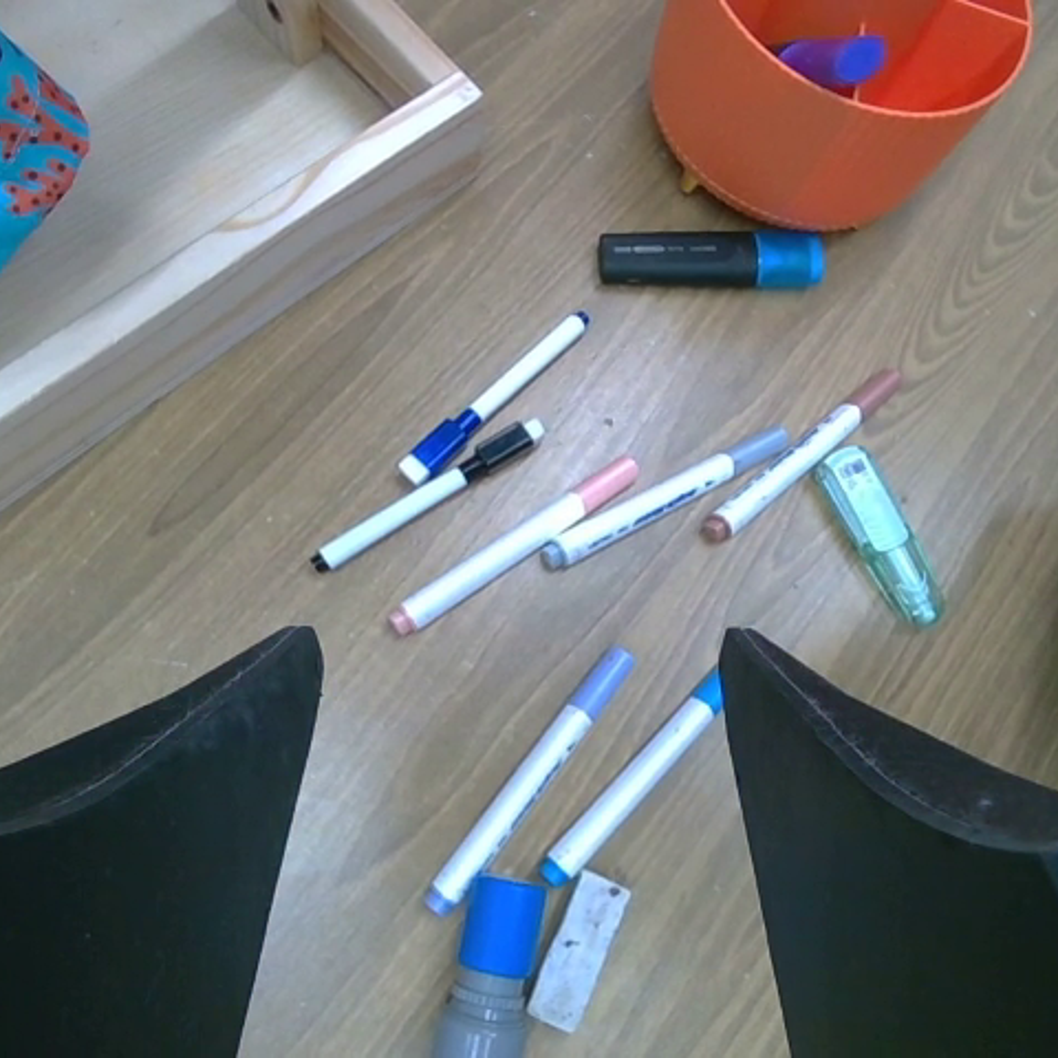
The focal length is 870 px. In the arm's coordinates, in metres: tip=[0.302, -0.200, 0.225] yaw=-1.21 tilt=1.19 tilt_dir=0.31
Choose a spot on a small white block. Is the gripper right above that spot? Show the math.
Small white block: pixel (580, 946)
Where the gripper would land: (474, 742)
Gap right in the image ≈ 0.041 m
Gap up in the image ≈ -0.075 m
Image right, in the arm's axes = (cos(yaw), sin(yaw)) = (cos(-1.21), sin(-1.21)) = (0.353, -0.936)
Image up, in the arm's axes = (-sin(yaw), cos(yaw)) = (0.936, 0.353)
Move = gap right · image right + gap up · image up = 0.041 · (0.353, -0.936) + (-0.075) · (0.936, 0.353) = (-0.056, -0.065) m
New position = tip + move = (0.302, -0.200) + (-0.056, -0.065) = (0.246, -0.265) m
Length of the move = √((-0.056)² + (-0.065)²) = 0.086 m
Lined up (within 0.02 m)? 0.086 ≥ 0.02, so no
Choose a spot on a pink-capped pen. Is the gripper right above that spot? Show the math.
Pink-capped pen: pixel (616, 479)
Where the gripper would land: (474, 742)
Gap right in the image ≈ 0.057 m
Gap up in the image ≈ 0.110 m
Image right, in the arm's axes = (cos(yaw), sin(yaw)) = (cos(-1.21), sin(-1.21)) = (0.353, -0.936)
Image up, in the arm's axes = (-sin(yaw), cos(yaw)) = (0.936, 0.353)
Move = gap right · image right + gap up · image up = 0.057 · (0.353, -0.936) + 0.110 · (0.936, 0.353) = (0.123, -0.015) m
New position = tip + move = (0.302, -0.200) + (0.123, -0.015) = (0.425, -0.215) m
Length of the move = √(0.123² + (-0.015)²) = 0.124 m
Lined up (within 0.02 m)? 0.124 ≥ 0.02, so no
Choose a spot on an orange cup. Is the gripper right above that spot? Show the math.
Orange cup: pixel (805, 155)
Where the gripper would land: (474, 742)
Gap right in the image ≈ 0.128 m
Gap up in the image ≈ 0.231 m
Image right, in the arm's axes = (cos(yaw), sin(yaw)) = (cos(-1.21), sin(-1.21)) = (0.353, -0.936)
Image up, in the arm's axes = (-sin(yaw), cos(yaw)) = (0.936, 0.353)
Move = gap right · image right + gap up · image up = 0.128 · (0.353, -0.936) + 0.231 · (0.936, 0.353) = (0.261, -0.038) m
New position = tip + move = (0.302, -0.200) + (0.261, -0.038) = (0.563, -0.238) m
Length of the move = √(0.261² + (-0.038)²) = 0.264 m
Lined up (within 0.02 m)? 0.264 ≥ 0.02, so no
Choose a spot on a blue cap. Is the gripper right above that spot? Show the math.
Blue cap: pixel (497, 937)
Where the gripper would land: (474, 742)
Gap right in the image ≈ 0.009 m
Gap up in the image ≈ -0.070 m
Image right, in the arm's axes = (cos(yaw), sin(yaw)) = (cos(-1.21), sin(-1.21)) = (0.353, -0.936)
Image up, in the arm's axes = (-sin(yaw), cos(yaw)) = (0.936, 0.353)
Move = gap right · image right + gap up · image up = 0.009 · (0.353, -0.936) + (-0.070) · (0.936, 0.353) = (-0.062, -0.033) m
New position = tip + move = (0.302, -0.200) + (-0.062, -0.033) = (0.240, -0.233) m
Length of the move = √((-0.062)² + (-0.033)²) = 0.070 m
Lined up (within 0.02 m)? 0.070 ≥ 0.02, so no
